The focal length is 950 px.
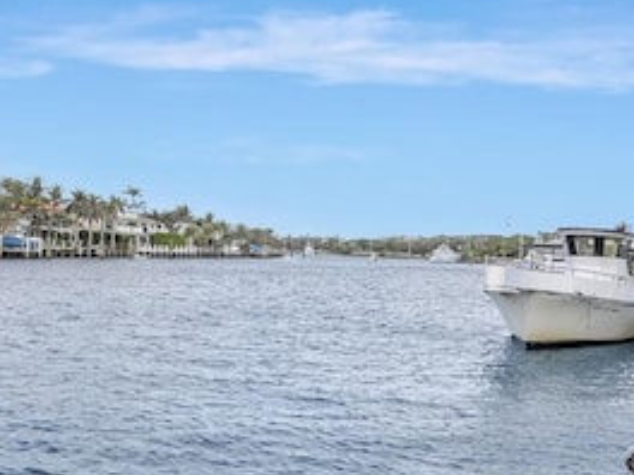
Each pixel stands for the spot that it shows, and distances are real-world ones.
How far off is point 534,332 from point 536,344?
0.53m

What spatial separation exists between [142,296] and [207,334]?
28121mm

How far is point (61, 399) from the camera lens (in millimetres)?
20232

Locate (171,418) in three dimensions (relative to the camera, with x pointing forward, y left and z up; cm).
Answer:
(1822, 284, -353)

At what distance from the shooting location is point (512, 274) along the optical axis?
32.4 meters

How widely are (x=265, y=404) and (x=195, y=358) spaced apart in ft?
30.1

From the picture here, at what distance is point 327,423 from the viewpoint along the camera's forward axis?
18282 millimetres

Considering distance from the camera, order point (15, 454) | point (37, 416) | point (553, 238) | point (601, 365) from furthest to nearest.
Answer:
1. point (553, 238)
2. point (601, 365)
3. point (37, 416)
4. point (15, 454)

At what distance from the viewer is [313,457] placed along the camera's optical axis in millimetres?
15084

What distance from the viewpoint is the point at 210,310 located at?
2119 inches

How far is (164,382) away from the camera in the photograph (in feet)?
76.4

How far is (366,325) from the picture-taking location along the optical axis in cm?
4610

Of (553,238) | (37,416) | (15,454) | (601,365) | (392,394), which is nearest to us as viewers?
(15,454)

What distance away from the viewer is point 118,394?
2106 centimetres

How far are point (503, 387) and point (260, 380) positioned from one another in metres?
6.22

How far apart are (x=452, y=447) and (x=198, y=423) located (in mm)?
4767

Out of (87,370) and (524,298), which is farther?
(524,298)

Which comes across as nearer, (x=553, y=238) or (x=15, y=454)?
(x=15, y=454)

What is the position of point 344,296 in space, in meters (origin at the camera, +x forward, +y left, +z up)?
(78.45, -2.17, -4.90)

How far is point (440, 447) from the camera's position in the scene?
16509 mm

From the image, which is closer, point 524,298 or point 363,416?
point 363,416

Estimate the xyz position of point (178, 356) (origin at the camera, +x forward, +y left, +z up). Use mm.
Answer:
(29637, 4385, -3771)

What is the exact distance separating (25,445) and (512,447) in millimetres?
8314
